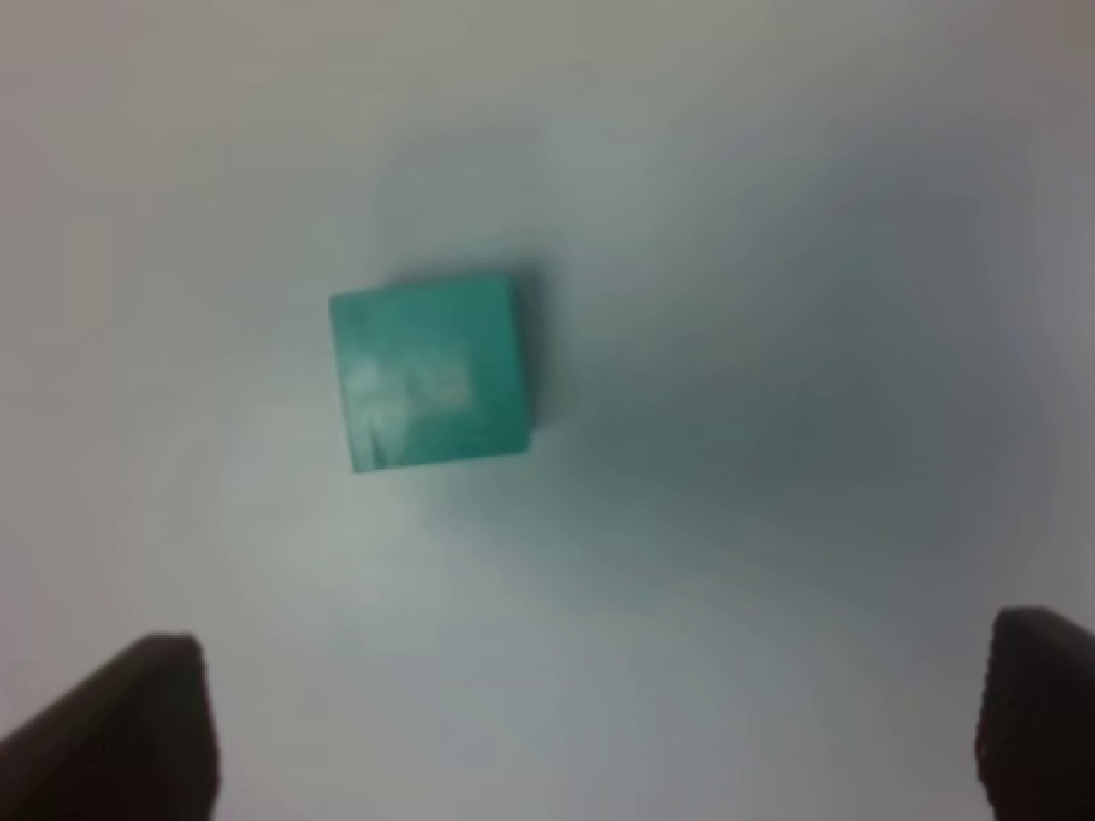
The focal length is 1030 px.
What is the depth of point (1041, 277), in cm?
25.3
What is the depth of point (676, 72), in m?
0.255
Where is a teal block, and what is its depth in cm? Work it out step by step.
Pixel: (433, 373)
Opposite edges: (340, 383), (520, 361)
Apparent size = √((520 - 340)² + (383 - 361)²) = 181 px
True size ≈ 4.1 cm
Depth = focal length · true size / apparent size = 1030 · 4.1 / 181 = 23.3 cm
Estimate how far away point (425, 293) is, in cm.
22.9
